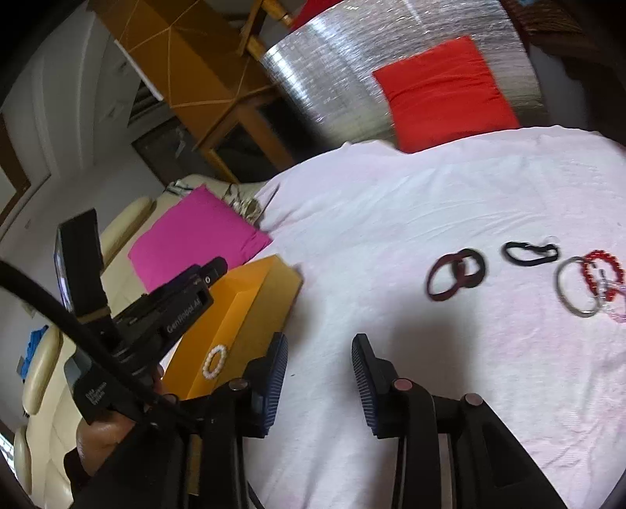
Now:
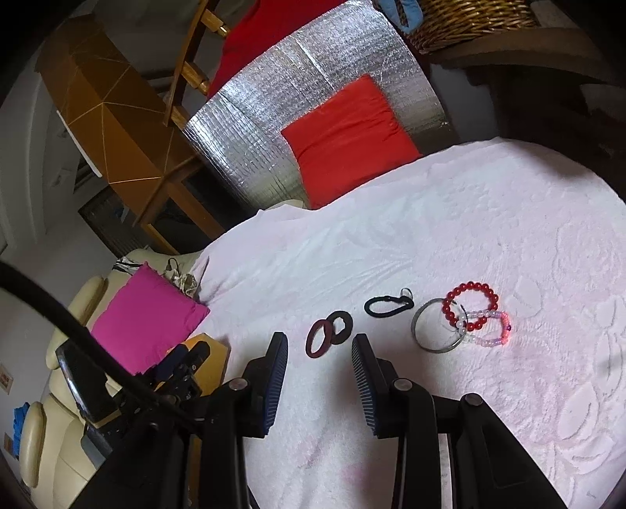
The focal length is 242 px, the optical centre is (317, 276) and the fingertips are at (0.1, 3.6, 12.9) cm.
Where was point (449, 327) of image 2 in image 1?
[587, 292]
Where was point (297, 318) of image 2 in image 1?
[408, 251]
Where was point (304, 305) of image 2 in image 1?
[417, 238]
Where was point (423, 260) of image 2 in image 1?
[554, 217]
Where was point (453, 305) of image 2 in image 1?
[592, 269]
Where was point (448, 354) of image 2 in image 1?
[589, 321]
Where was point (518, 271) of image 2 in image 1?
out of view
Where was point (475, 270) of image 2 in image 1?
[604, 240]
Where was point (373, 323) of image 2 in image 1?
[512, 269]
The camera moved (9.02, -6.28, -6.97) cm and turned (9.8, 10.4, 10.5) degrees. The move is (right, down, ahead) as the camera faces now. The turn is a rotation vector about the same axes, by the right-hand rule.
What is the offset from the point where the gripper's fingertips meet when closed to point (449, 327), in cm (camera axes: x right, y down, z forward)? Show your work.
In image 1: (587, 292)
Lens distortion: too large to triangulate
Estimated depth ≈ 22.3 cm
Right of the camera ≈ 14.0 cm
Down from the camera ≈ 5.4 cm
From the fingertips = (right, down, depth) − fingertips = (14.0, 5.4, 22.3) − (0.1, 3.6, 12.9) = (13.9, 1.8, 9.4) cm
Between the fingers? no
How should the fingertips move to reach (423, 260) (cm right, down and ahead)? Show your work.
In image 1: (554, 217)
Lens distortion: too large to triangulate
Estimated depth ≈ 30.7 cm
Right of the camera ≈ 14.6 cm
Down from the camera ≈ -2.2 cm
From the fingertips = (right, down, depth) − fingertips = (14.6, -2.2, 30.7) − (0.1, 3.6, 12.9) = (14.5, -5.8, 17.8) cm
Between the fingers? no
